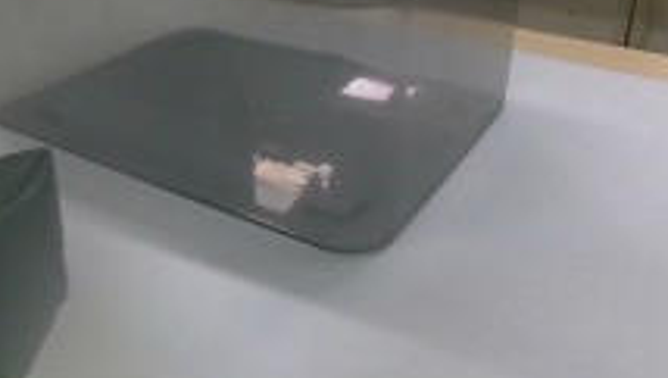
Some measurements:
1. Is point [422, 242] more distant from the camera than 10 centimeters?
Yep
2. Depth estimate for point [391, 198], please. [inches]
9.8
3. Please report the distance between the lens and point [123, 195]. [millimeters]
288
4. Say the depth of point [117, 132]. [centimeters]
28.8
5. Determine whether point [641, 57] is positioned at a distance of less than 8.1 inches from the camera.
Nope
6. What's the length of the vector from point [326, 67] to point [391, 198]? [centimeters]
5.8
